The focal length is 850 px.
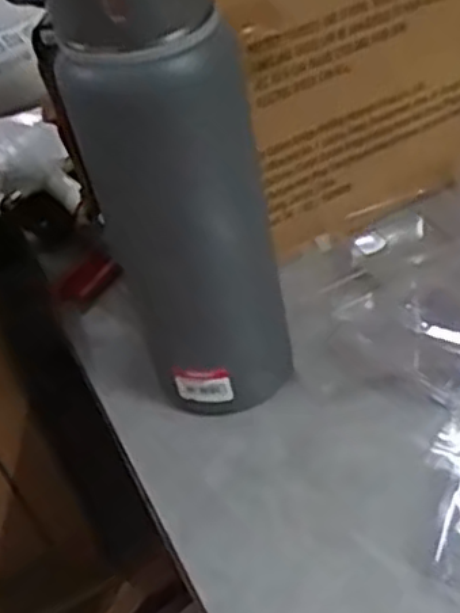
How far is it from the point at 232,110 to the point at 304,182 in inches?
6.84

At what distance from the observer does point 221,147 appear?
0.410m

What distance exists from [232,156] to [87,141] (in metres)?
0.068

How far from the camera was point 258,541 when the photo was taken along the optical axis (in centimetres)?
43.1

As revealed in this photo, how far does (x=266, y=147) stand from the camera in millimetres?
532

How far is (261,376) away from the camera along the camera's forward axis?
1.623 feet

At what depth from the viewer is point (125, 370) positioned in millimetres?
541

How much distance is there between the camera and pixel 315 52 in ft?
1.692

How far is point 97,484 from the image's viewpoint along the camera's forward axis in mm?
871

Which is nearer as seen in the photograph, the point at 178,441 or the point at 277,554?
the point at 277,554

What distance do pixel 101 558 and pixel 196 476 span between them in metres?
0.491

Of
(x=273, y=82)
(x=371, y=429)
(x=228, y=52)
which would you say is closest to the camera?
(x=228, y=52)

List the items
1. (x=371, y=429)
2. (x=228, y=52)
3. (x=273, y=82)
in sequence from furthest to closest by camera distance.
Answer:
(x=273, y=82)
(x=371, y=429)
(x=228, y=52)

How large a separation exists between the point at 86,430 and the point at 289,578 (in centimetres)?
44.8

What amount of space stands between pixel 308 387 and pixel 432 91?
0.229 metres

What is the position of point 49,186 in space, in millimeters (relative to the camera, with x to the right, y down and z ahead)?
(-122, -81, 600)

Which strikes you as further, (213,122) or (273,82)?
(273,82)

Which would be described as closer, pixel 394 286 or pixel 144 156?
pixel 144 156

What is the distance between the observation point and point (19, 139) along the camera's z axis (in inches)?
27.55

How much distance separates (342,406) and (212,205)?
0.457 ft

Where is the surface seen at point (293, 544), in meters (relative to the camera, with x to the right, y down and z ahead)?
(0.032, 0.121, 0.424)

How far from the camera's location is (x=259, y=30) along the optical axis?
517 millimetres

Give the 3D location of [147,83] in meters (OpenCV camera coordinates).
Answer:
(-0.035, -0.096, 0.376)
